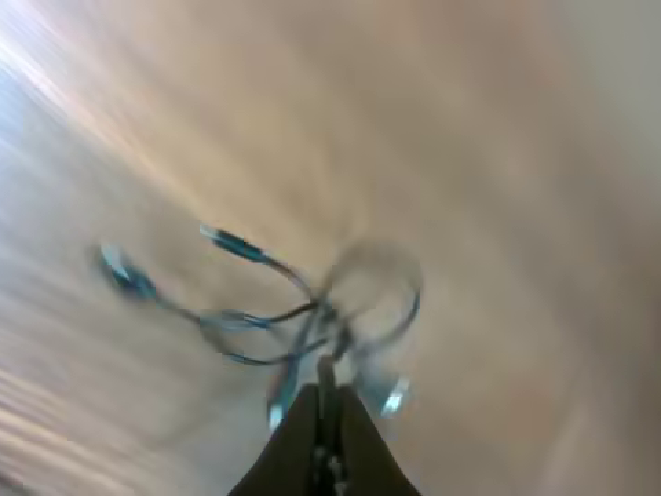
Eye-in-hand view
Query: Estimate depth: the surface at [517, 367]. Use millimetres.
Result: Approximately 399 millimetres.
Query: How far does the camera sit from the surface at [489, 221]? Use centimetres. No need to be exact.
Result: Approximately 38 centimetres.
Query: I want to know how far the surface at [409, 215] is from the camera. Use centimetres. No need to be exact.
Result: Approximately 33 centimetres.
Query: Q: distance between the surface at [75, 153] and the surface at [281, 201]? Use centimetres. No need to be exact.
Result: Approximately 12 centimetres.
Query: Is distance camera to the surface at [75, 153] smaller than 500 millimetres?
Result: Yes.
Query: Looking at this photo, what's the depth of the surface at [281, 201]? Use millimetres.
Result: Approximately 282 millimetres.
